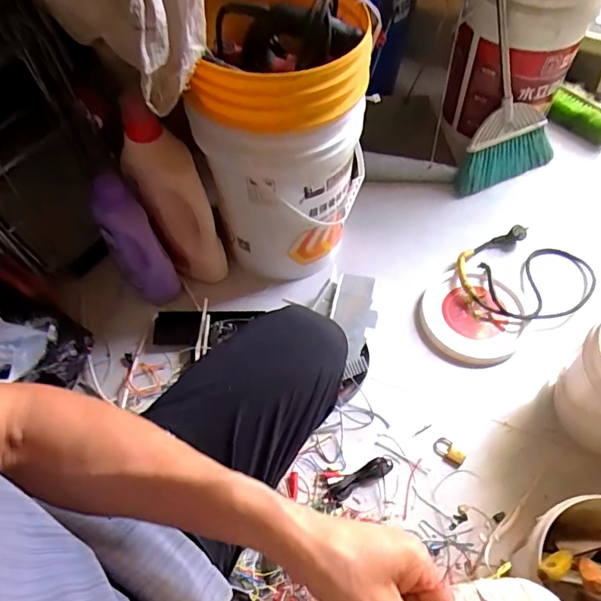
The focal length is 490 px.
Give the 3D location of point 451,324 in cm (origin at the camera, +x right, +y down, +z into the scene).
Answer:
(32.0, 5.3, 102.2)

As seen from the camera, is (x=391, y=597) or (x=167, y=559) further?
(x=167, y=559)

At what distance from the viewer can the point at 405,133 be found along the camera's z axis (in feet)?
4.86

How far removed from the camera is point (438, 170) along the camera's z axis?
1266mm

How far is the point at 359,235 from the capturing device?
1.25 m

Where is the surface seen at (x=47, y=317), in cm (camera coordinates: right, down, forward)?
(-44.1, 3.5, 89.3)

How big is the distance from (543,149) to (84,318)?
1.21m

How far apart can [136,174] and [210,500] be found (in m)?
0.73

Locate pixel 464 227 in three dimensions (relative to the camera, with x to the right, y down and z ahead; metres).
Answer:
(0.426, -0.184, 1.274)

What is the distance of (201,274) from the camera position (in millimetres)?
1092

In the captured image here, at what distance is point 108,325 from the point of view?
3.502 ft

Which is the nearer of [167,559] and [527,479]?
[167,559]

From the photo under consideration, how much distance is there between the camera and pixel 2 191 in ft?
2.90

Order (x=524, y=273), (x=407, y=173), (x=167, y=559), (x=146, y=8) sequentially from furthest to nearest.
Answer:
1. (x=407, y=173)
2. (x=524, y=273)
3. (x=146, y=8)
4. (x=167, y=559)

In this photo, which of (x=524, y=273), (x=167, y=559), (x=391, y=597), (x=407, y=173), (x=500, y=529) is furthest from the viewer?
(x=407, y=173)

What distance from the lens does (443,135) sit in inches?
57.47

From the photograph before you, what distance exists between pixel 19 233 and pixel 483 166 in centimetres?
103.0

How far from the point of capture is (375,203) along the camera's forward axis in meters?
1.26

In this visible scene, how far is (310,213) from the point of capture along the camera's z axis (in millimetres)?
958

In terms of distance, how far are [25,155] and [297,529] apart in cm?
80.0

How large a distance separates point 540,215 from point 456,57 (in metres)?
0.44

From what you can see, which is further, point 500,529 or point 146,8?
point 500,529

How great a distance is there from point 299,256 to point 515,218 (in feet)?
2.02
